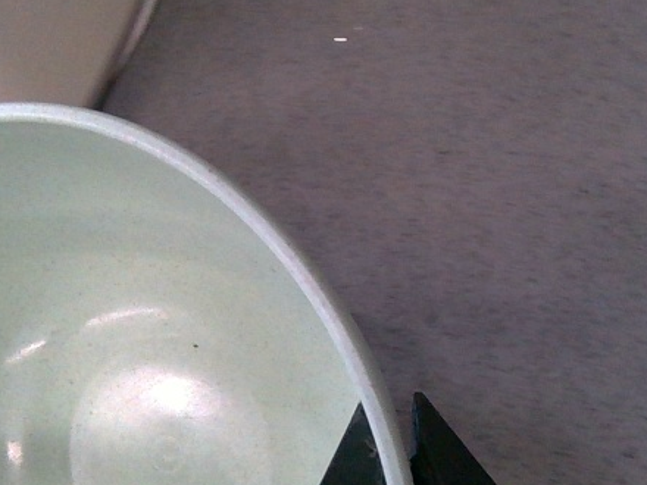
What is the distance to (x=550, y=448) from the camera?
253mm

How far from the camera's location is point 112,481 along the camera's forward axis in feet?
0.454

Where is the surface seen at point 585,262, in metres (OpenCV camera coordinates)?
(0.131, 0.010, 0.290)

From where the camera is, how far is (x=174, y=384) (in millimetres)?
135

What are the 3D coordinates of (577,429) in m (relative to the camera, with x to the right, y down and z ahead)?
(0.113, 0.084, 0.254)

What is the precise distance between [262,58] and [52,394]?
30.2 cm

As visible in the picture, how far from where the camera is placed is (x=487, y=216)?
1.023 ft

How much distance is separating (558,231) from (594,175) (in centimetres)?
4.0

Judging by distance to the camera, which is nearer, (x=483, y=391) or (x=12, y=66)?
(x=483, y=391)

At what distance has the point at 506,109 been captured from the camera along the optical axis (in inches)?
13.46

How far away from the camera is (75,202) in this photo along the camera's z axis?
0.118 metres

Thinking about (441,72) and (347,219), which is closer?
(347,219)

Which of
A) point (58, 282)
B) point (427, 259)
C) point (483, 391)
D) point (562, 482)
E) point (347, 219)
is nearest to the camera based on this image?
point (58, 282)

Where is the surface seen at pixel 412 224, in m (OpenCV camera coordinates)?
(0.048, -0.010, 0.318)

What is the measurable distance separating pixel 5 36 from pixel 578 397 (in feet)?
1.128

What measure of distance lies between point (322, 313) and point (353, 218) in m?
0.251

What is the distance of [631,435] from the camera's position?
0.249m

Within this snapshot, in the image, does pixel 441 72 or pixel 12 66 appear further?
pixel 441 72

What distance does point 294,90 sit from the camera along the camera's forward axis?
0.379m

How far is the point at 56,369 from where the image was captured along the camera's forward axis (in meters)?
0.143

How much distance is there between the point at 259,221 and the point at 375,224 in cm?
24.8

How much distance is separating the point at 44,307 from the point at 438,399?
0.188 m

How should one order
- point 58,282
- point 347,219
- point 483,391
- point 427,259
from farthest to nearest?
point 347,219
point 427,259
point 483,391
point 58,282
